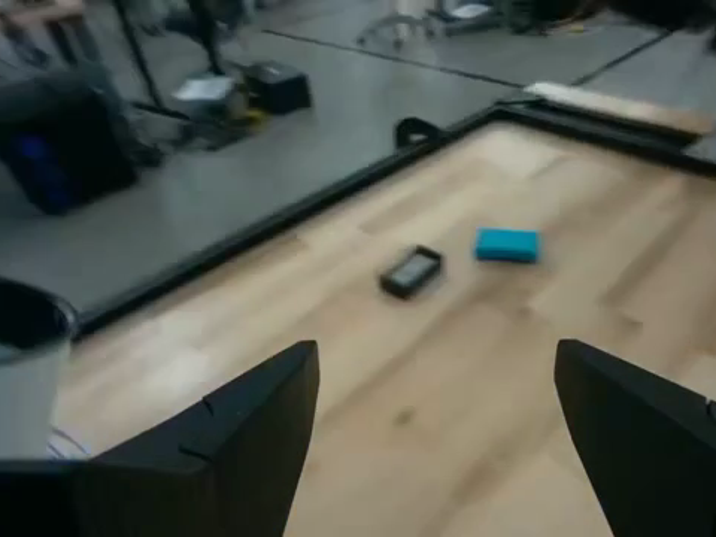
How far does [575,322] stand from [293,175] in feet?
7.844

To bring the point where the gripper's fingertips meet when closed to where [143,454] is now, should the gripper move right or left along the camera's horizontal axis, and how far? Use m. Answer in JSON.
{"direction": "left", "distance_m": 0.045}

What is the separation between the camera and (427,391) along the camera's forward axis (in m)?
0.363

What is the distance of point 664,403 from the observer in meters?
0.070

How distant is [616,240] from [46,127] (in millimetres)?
2683

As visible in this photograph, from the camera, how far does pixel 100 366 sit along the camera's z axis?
0.435 metres

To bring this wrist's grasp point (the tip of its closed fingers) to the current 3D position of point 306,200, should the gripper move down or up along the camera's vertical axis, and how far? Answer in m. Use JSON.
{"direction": "up", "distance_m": 0.102}

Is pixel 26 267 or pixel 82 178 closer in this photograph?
pixel 26 267

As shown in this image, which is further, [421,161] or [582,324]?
[421,161]

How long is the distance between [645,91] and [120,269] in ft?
10.032

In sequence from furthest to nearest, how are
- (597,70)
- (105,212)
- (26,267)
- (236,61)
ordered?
(236,61) > (597,70) > (105,212) > (26,267)

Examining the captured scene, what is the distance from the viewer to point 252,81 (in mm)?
3445

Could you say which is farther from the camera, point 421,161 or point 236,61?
point 236,61

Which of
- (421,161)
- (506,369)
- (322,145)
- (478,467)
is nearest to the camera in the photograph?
(478,467)

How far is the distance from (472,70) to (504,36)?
3.074 ft

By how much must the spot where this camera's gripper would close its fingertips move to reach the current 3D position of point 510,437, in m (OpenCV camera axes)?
(0.086, 0.096, 0.213)

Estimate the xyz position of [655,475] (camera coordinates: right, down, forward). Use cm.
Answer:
(4.5, 3.1, 6.9)

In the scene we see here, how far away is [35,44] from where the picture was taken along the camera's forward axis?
3321 mm

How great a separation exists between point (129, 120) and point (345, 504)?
299.7cm

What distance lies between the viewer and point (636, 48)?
3.458 metres

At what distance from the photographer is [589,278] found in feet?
1.428

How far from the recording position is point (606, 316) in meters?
0.394

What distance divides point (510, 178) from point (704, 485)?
1.878 ft

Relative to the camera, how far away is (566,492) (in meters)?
0.287

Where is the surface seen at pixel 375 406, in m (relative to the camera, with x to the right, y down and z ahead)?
(0.013, 0.103, 0.360)

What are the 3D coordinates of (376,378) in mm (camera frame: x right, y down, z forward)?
(15, 86, 381)

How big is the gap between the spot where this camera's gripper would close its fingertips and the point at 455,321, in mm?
317
